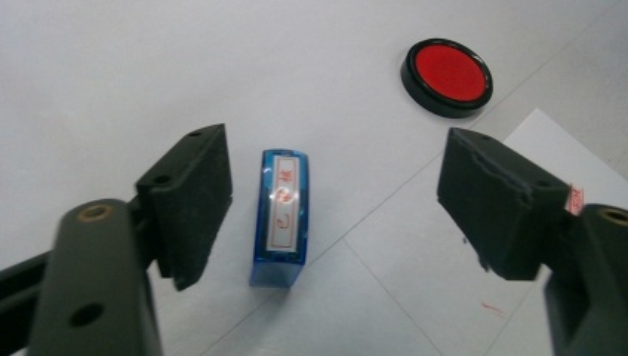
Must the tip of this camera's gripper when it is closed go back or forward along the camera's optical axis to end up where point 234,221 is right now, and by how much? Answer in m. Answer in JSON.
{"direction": "forward", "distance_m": 0.062}

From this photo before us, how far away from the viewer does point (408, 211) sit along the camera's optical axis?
0.192 metres

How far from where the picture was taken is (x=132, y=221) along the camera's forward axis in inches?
2.89

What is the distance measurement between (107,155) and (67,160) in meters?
0.019

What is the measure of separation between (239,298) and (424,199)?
121 millimetres

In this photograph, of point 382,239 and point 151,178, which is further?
point 382,239

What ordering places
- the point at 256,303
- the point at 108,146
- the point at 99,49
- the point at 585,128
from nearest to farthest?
the point at 256,303 < the point at 108,146 < the point at 99,49 < the point at 585,128

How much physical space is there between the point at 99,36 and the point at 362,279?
22.4cm

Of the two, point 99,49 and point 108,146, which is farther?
point 99,49

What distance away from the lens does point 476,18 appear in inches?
11.59

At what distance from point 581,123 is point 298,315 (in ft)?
0.878

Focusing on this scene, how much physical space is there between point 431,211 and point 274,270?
111mm

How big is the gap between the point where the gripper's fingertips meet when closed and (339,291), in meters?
0.084

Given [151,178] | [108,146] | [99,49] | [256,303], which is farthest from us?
[99,49]

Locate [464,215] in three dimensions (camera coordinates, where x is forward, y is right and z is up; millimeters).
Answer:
(96, 45, -11)

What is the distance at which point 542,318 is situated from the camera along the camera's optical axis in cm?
17.7

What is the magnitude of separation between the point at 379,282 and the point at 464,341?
0.169ft

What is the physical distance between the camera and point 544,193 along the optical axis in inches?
2.77

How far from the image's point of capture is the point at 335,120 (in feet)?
0.697

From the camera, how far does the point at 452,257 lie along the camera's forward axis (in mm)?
184

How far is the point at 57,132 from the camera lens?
173 millimetres

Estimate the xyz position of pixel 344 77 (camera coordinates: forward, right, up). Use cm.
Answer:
(23.2, 2.2, 7.2)

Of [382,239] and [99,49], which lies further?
[99,49]

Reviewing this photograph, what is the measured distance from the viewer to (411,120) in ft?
0.736

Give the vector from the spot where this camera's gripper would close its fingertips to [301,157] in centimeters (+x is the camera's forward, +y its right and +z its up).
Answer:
(2.3, -1.0, 0.4)

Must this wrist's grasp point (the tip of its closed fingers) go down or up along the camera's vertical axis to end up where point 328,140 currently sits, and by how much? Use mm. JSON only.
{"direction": "up", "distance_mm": 19}

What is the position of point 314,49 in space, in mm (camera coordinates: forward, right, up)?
(239, 0, 96)
